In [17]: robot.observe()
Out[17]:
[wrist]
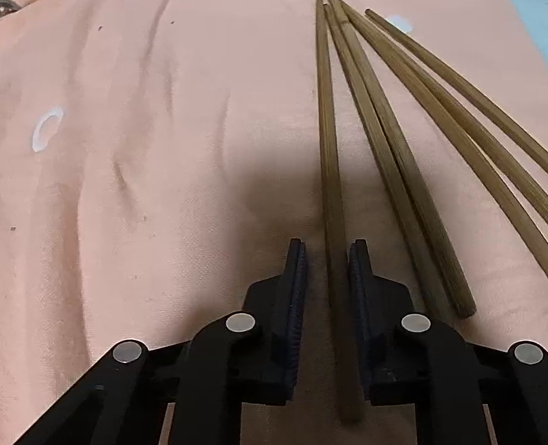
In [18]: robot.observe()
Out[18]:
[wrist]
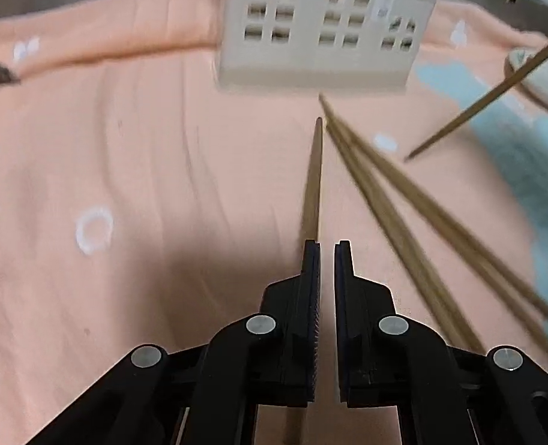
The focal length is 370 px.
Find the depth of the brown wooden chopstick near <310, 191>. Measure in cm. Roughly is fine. 23 cm
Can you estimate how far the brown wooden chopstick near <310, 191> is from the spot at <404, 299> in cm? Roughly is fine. 9 cm
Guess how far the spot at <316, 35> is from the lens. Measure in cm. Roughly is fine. 27 cm
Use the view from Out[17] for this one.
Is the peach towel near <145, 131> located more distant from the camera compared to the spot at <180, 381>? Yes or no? yes
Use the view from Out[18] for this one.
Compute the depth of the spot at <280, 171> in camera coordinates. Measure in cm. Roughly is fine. 24 cm
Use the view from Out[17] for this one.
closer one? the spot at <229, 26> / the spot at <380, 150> the spot at <380, 150>
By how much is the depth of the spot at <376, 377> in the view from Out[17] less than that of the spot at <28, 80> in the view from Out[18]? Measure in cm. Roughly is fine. 18 cm
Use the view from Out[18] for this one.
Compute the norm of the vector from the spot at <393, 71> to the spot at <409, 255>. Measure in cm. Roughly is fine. 20 cm
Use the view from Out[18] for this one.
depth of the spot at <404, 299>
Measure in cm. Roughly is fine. 19 cm
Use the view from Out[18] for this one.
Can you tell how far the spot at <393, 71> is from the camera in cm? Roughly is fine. 32 cm
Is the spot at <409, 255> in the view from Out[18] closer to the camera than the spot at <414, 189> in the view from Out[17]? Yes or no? no
